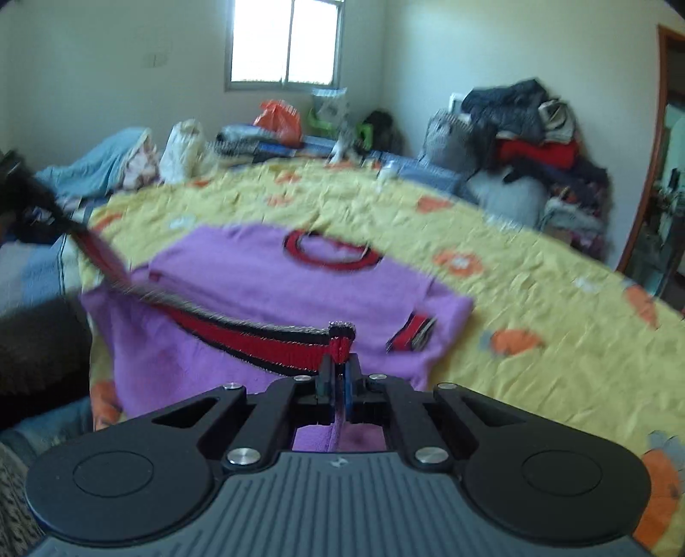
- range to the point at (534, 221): 5.8 ft
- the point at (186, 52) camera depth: 5.6 ft
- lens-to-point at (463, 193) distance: 3.7 ft
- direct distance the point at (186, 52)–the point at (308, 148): 4.5 ft
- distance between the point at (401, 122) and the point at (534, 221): 6.1 ft
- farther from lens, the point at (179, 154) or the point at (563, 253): the point at (179, 154)
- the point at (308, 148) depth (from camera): 5.6 ft
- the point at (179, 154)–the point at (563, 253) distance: 3.9 ft
